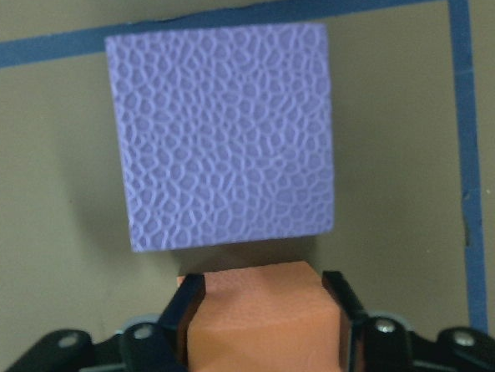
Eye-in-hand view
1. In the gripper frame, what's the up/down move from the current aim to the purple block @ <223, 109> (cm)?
Up 7.2 centimeters
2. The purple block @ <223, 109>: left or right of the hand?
Left
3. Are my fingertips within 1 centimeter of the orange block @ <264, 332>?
Nope
